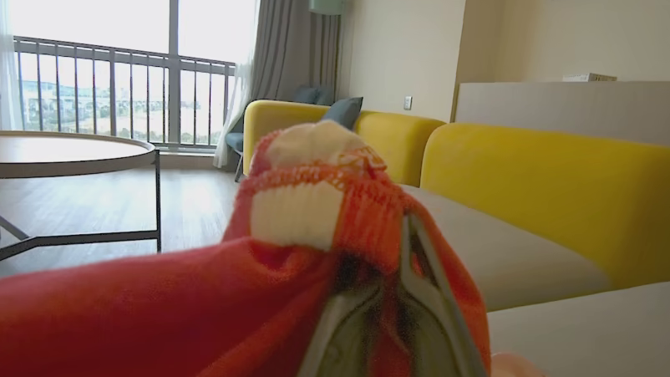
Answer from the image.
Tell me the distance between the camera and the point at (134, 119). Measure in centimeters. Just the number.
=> 346
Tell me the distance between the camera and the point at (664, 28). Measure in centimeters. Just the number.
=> 134
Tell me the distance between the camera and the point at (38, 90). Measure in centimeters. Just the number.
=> 317
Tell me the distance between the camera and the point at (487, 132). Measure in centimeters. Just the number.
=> 147
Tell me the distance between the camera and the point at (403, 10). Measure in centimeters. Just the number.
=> 260
